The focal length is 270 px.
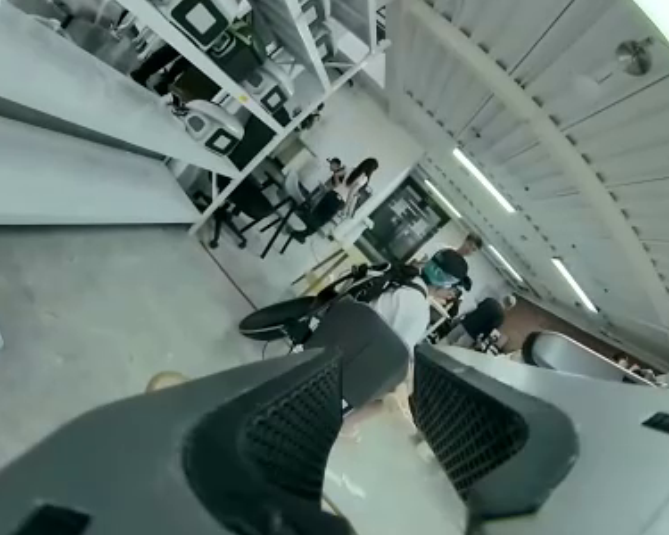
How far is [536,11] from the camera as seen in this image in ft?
3.365

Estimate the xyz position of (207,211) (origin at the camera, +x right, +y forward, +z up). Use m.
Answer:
(-0.926, 1.885, 0.382)

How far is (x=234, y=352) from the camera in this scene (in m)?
1.541

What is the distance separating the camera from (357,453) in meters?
1.603

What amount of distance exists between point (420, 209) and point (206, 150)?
12.337 feet

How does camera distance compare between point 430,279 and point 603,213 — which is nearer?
point 430,279

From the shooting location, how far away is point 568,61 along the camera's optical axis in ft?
3.762

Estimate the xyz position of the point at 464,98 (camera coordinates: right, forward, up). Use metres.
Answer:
(1.598, 2.695, 2.100)

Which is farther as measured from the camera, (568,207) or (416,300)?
(568,207)

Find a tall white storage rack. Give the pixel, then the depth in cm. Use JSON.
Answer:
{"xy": [177, 38], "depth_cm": 65.8}

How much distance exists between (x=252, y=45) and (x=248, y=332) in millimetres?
1399

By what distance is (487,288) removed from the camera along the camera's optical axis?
4476 mm

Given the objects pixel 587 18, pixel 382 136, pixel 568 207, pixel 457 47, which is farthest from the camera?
pixel 382 136

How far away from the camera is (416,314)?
1191 millimetres

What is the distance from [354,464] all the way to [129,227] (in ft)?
6.306

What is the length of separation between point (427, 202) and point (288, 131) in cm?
335.1

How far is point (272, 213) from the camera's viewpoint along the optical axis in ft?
7.825

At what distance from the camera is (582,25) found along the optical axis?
0.830 metres
